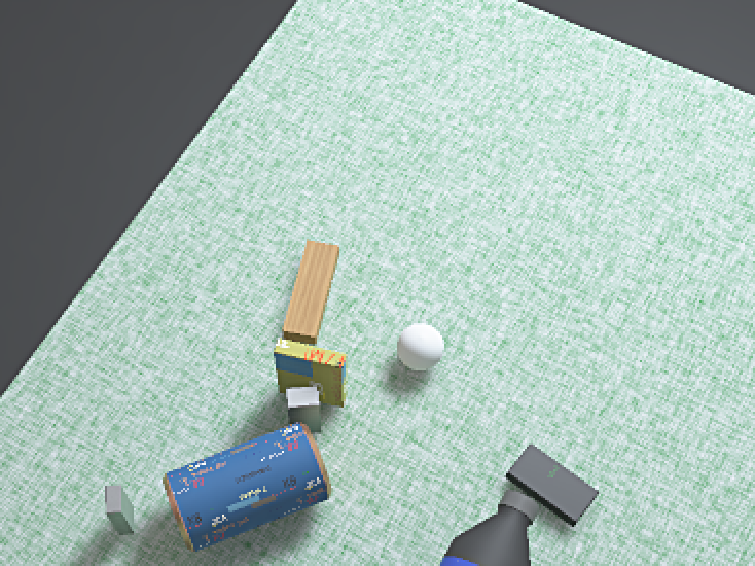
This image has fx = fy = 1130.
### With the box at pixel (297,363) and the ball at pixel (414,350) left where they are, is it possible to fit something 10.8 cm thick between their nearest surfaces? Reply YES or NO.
NO

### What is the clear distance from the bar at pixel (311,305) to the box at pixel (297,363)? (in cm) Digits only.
3.7

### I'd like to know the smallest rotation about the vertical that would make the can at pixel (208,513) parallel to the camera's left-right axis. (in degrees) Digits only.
23

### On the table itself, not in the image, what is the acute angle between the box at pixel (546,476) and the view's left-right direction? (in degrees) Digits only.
38

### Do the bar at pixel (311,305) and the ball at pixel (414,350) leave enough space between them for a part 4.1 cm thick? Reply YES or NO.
YES

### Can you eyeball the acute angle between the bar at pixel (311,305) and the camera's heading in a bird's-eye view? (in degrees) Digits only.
10

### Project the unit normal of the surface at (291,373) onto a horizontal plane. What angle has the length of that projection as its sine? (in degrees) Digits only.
90

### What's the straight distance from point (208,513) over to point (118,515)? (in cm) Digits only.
7.2

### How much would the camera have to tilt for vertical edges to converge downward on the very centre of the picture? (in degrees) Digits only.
29

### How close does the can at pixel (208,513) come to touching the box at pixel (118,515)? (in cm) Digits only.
3.0

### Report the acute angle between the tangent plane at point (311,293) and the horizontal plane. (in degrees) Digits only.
0

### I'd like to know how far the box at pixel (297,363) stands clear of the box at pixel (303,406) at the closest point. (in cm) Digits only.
1.0

